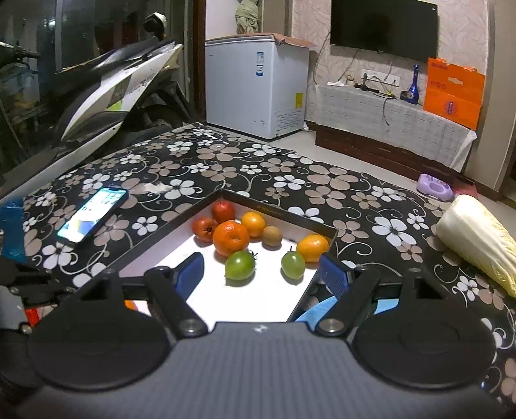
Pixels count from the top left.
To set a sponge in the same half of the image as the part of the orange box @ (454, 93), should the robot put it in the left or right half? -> right
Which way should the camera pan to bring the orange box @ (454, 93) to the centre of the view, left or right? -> right
